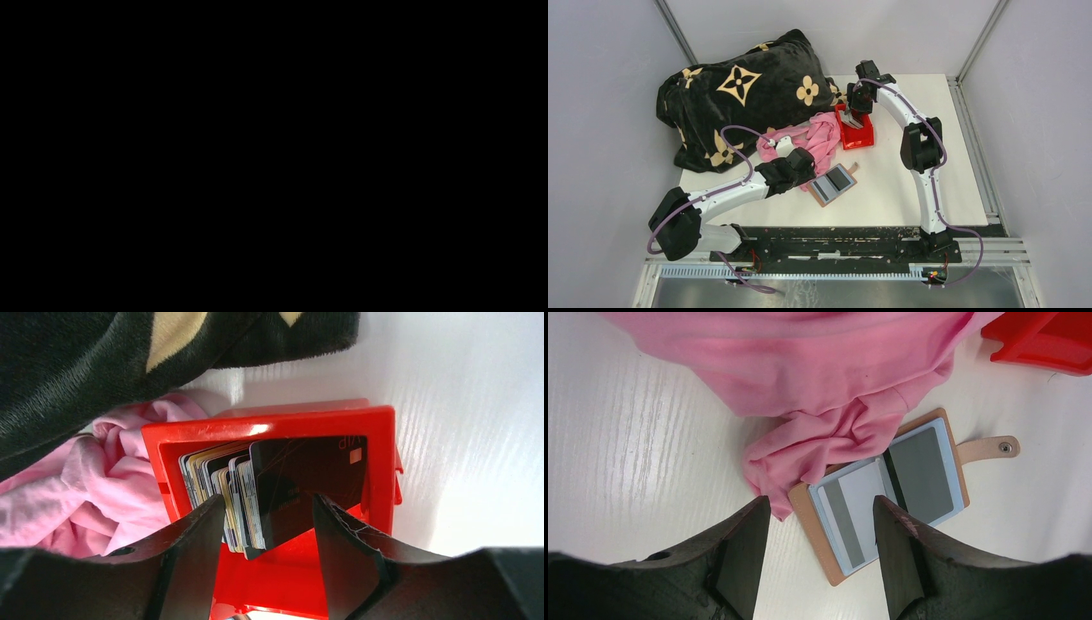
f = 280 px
The distance from the camera to point (x=119, y=458) is 0.185 m.
Between the credit cards at (x=276, y=491) and point (x=259, y=349), the one lying at greater depth is point (x=259, y=349).
From the viewpoint of this photo, point (x=101, y=522) is 0.268 m away.
